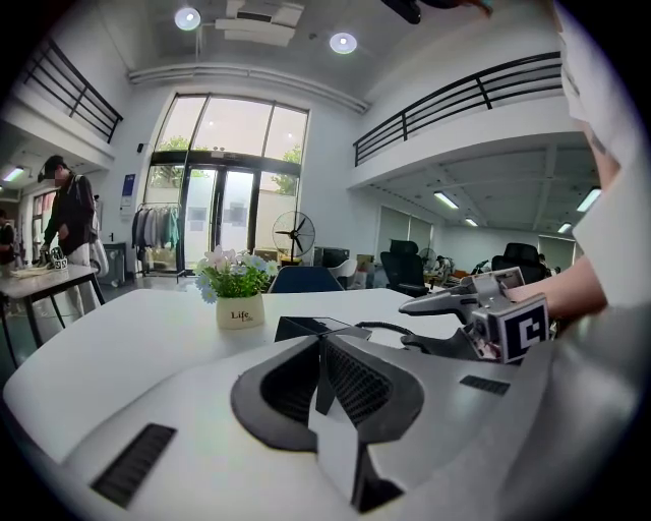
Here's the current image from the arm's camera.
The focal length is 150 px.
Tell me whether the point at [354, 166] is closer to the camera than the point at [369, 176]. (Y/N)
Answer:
N.
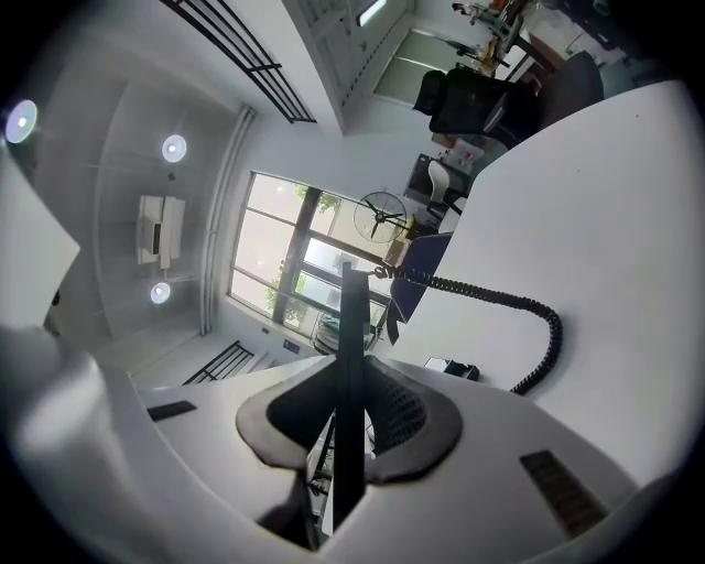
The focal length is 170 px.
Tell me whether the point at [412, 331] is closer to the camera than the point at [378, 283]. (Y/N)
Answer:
Y.
